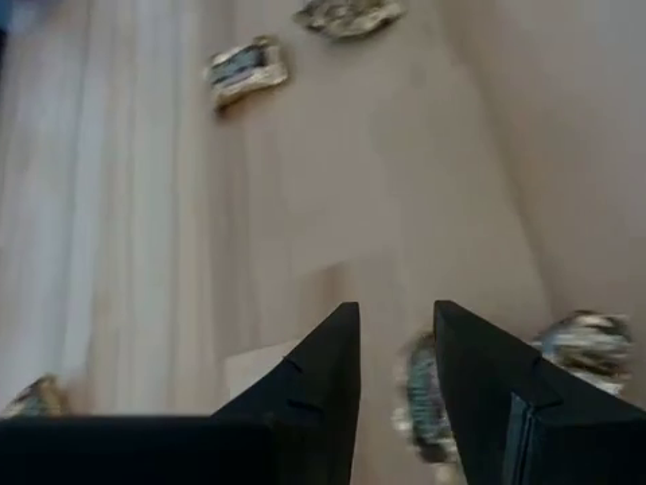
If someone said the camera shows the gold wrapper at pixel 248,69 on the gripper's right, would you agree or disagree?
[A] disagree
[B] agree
A
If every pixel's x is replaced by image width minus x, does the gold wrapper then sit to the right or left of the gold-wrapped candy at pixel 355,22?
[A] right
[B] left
A
